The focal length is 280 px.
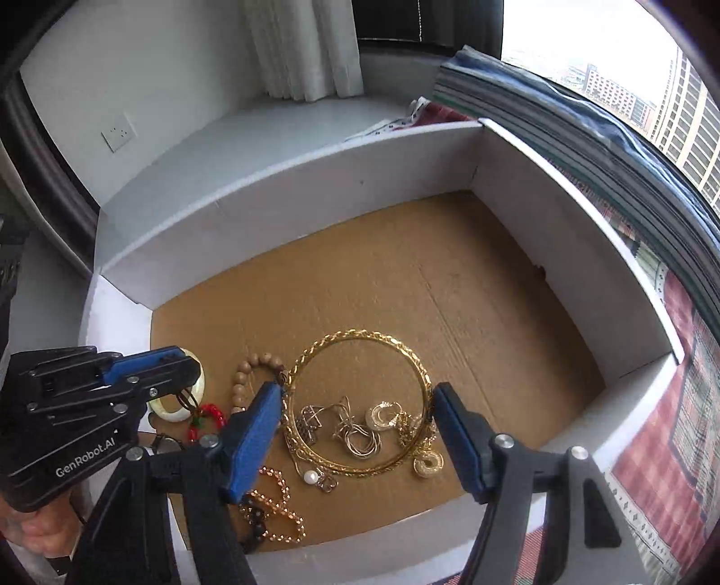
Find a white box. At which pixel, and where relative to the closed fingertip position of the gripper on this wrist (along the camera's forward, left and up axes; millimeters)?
(278, 203), offset (115, 75, 139)

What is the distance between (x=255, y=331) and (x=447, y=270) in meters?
0.195

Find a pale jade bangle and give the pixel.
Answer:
[182, 412]

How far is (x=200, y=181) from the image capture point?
1.400 feet

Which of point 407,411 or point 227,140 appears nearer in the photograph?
point 407,411

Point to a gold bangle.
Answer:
(356, 337)

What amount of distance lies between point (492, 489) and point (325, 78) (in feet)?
2.517

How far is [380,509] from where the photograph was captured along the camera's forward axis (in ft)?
0.558

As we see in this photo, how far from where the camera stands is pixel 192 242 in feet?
0.779

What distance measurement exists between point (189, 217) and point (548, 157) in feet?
1.675

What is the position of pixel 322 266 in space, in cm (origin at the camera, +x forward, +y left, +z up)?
(27.7, 3.3, 4.5)

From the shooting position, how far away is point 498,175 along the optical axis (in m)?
0.247

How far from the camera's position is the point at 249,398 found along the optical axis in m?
0.223

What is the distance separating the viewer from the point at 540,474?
0.060 m

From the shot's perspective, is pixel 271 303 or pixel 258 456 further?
pixel 271 303

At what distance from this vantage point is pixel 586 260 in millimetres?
176

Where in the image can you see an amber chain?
(274, 504)

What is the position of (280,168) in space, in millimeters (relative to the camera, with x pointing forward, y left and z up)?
(215, 67, 126)

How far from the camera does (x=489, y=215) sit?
285 mm

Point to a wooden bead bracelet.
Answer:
(245, 377)

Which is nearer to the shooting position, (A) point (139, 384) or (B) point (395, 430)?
(A) point (139, 384)

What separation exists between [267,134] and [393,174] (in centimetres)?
38.8
